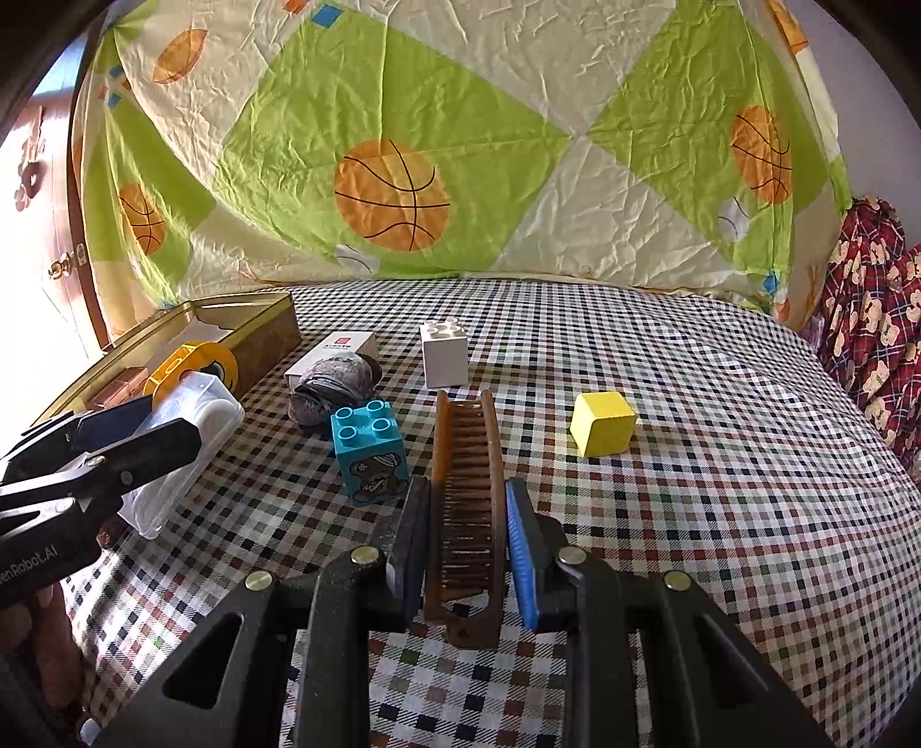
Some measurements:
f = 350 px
xyz of the grey pouch relative to the camera, in centimetres, axes x right, y down, z forward. Answer: (-7.0, -0.5, 18.1)
